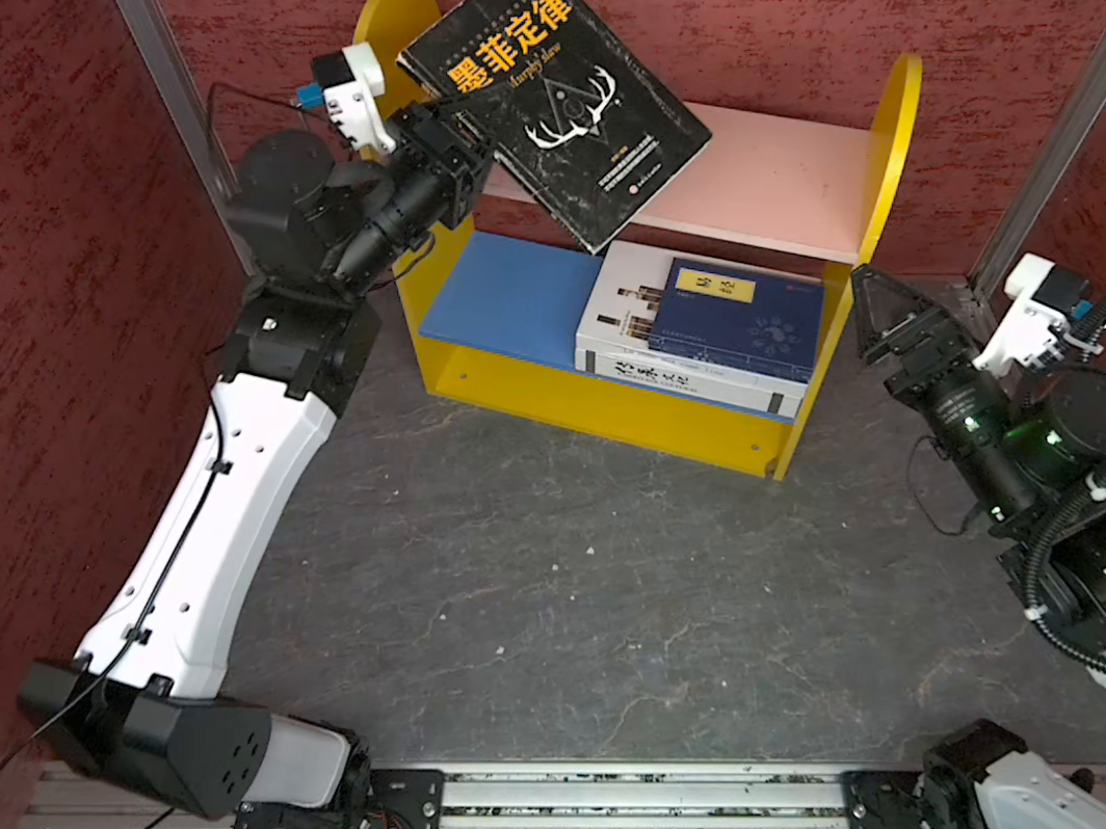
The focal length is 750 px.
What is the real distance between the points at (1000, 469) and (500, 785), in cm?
59.2
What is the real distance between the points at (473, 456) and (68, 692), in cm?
64.9
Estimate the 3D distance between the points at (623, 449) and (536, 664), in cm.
30.7
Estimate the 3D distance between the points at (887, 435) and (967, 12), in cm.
56.0
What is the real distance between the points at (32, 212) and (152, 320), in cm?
22.9
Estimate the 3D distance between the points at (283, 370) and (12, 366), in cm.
45.1
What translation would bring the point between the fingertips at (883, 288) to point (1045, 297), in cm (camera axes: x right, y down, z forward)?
8.0, 1.4, -8.9
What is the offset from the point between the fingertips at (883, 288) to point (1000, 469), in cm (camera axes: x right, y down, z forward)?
3.8, 13.2, -10.9
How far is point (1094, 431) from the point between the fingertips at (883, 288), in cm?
21.5
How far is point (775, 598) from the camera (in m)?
0.906
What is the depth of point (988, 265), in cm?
125.0
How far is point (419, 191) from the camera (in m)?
0.539
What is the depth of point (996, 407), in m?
0.528
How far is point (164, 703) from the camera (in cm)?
38.5
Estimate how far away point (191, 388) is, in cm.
106.8
